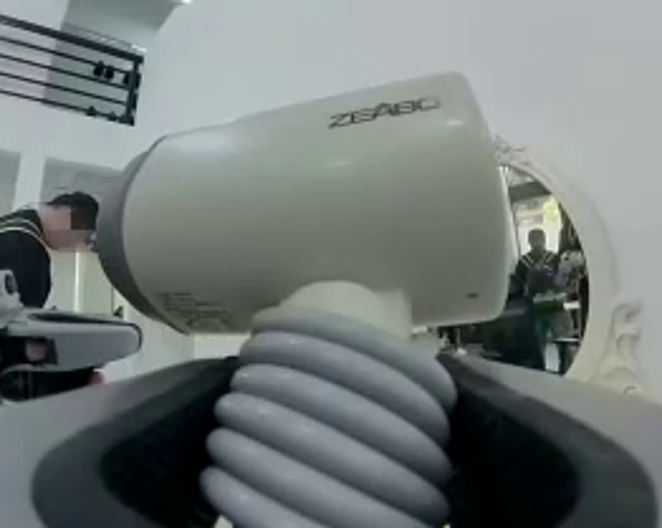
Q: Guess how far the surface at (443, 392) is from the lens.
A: The depth of the surface at (443, 392) is 9.3 centimetres.
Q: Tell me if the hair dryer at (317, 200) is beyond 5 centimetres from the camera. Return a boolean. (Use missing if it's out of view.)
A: True
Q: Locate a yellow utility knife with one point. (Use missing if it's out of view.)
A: missing
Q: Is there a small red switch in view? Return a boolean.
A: False
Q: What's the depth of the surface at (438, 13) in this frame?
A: The range from the camera to the surface at (438, 13) is 92.0 centimetres.
